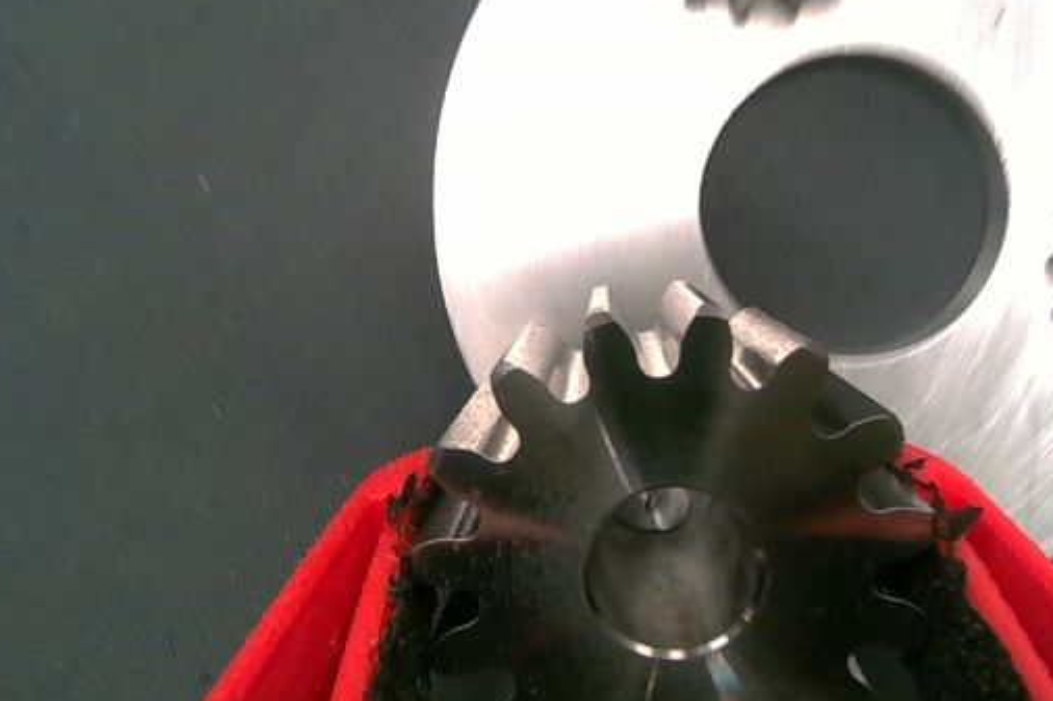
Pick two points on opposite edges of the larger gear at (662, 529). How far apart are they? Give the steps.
Physical span: about 4.8 cm
Edges: (425, 529), (933, 529)
Span in the image = 933 - 425 = 508 px
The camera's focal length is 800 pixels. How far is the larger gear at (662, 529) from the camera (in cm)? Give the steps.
Distance = focal length * physical span / span in the image = 800 * 4.8 / 508 = 7.6 cm
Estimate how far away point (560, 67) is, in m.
0.13
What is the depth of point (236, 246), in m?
0.14
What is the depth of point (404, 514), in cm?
7.7
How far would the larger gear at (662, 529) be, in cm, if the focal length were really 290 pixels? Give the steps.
Distance = focal length * physical span / span in the image = 290 * 4.8 / 508 = 2.7 cm
